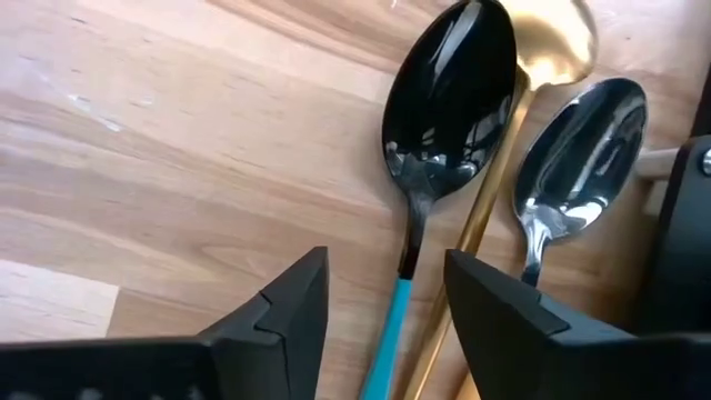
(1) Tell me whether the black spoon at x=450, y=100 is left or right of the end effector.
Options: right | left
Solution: right
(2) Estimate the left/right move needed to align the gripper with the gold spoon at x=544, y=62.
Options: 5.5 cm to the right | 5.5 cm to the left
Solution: 5.5 cm to the right
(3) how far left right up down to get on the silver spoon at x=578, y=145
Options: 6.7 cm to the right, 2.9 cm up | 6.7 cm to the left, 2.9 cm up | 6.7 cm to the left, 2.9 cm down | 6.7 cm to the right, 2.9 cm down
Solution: 6.7 cm to the right, 2.9 cm up
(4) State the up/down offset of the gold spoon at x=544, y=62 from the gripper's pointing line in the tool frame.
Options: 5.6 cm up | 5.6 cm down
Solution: 5.6 cm up
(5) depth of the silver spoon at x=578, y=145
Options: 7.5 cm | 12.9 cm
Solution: 12.9 cm
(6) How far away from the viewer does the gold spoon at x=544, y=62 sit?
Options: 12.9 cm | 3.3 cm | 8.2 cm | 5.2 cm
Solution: 12.9 cm
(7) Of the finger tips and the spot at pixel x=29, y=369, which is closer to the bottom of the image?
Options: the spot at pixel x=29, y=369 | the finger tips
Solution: the spot at pixel x=29, y=369
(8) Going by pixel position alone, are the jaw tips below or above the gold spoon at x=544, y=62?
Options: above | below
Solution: below
